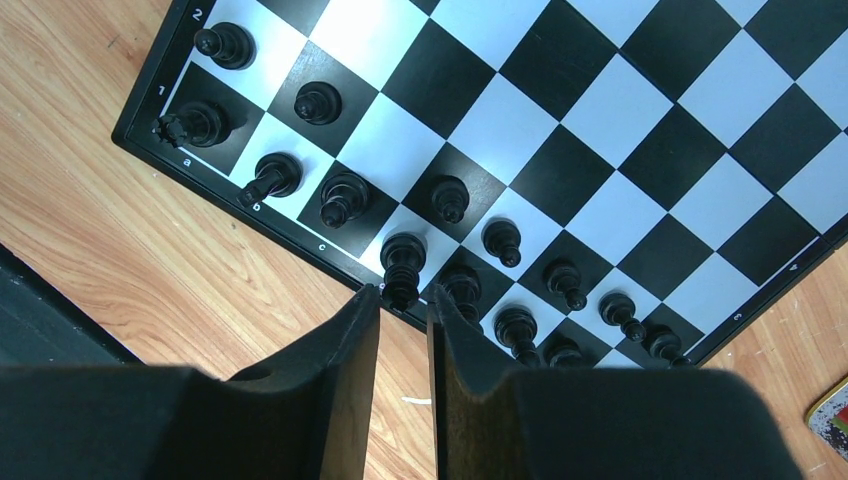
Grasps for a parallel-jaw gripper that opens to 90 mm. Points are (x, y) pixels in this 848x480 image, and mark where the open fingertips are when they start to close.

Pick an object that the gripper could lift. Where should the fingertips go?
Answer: [[447, 160], [454, 235]]

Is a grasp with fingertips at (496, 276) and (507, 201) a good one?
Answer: Yes

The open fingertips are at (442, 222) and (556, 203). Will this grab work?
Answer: No

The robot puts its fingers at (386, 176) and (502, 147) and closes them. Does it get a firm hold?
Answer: No

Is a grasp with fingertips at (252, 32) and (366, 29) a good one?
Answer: No

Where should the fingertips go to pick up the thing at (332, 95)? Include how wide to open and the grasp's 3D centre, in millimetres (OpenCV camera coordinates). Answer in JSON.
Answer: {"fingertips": [[267, 80], [361, 125]], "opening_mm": 37, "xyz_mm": [-38, -49, 158]}

